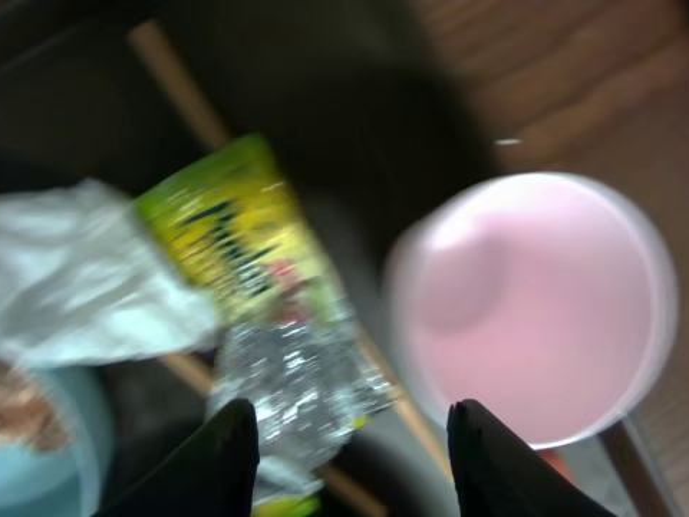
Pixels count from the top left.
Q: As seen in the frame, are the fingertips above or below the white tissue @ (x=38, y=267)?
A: In the frame, the fingertips are below the white tissue @ (x=38, y=267).
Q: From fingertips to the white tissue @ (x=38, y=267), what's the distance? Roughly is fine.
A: I'd put it at 13 cm.
